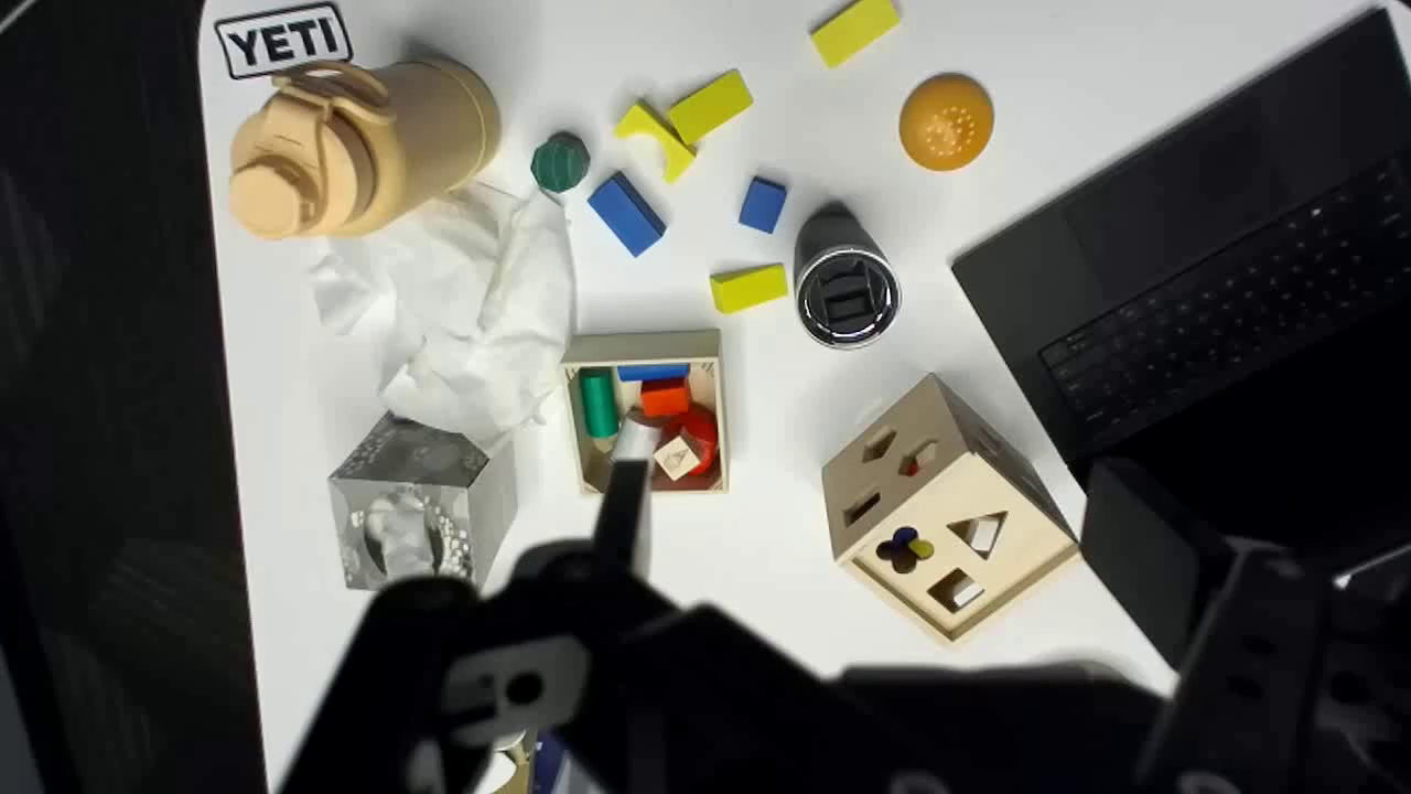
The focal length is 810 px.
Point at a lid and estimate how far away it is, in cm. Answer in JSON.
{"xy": [850, 290], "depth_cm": 55.4}
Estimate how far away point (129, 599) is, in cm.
199.9
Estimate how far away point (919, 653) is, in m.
0.86
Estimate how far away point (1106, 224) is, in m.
0.65
